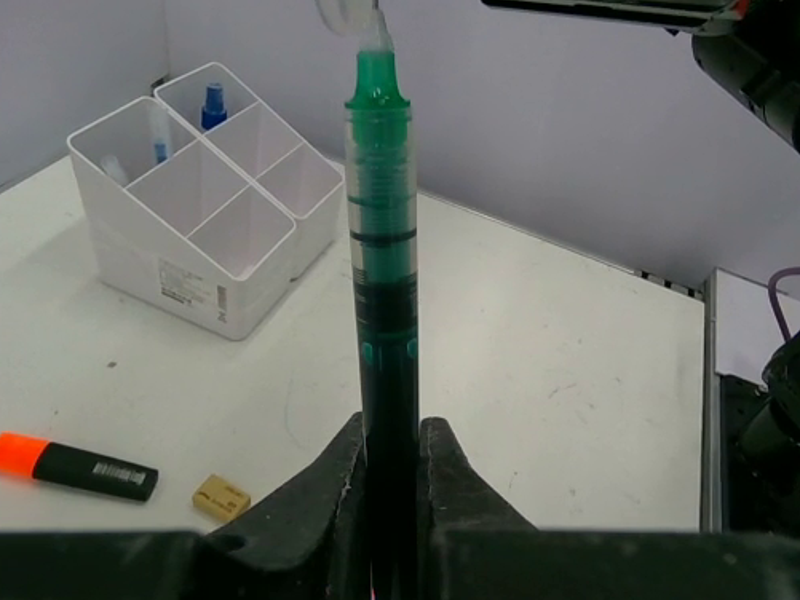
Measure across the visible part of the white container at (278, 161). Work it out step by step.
Actual span ≈ 19.2 cm
Edge pixels: (198, 69), (329, 242)
Span in the image = √((329 - 198)² + (242 - 69)²) = 217 px
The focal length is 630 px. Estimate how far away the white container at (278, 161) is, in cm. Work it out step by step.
Depth = focal length · actual span / span in the image = 630 · 19.2 / 217 = 55.7 cm
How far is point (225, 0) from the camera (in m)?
0.735
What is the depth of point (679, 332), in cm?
67.7
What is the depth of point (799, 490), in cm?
54.3
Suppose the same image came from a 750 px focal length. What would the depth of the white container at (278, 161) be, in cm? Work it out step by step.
Depth = focal length · actual span / span in the image = 750 · 19.2 / 217 = 66.4 cm
